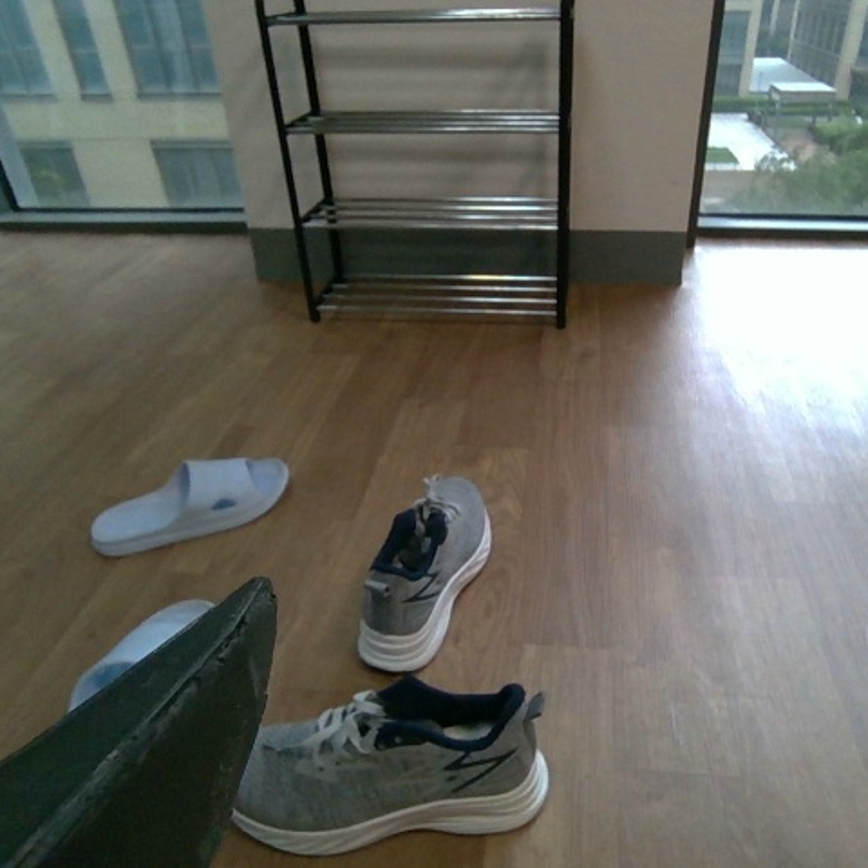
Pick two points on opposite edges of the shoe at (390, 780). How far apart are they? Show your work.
Real size ≈ 10.4 cm
Edges: (379, 691), (398, 833)
Size in pixels = sqrt((398 - 379)^2 + (833 - 691)^2) = 143 px
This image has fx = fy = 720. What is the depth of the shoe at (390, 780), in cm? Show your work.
Distance = focal length * real size / size in pixels = 720 * 10.4 / 143 = 52.4 cm
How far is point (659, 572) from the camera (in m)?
0.797
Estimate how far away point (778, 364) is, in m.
1.224
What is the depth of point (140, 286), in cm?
152.5
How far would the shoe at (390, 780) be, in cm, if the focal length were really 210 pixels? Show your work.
Distance = focal length * real size / size in pixels = 210 * 10.4 / 143 = 15.3 cm
